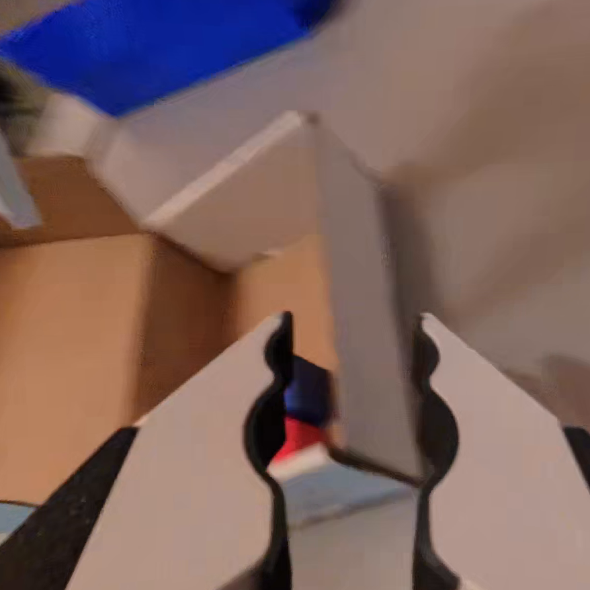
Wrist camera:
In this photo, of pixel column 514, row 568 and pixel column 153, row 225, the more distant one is pixel column 153, row 225.
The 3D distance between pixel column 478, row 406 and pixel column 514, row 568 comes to 36 mm.
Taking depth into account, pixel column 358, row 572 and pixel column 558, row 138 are 186 mm apart.
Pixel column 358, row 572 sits 184 mm from the camera.
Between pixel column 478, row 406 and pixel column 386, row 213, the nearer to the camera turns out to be pixel column 478, row 406.
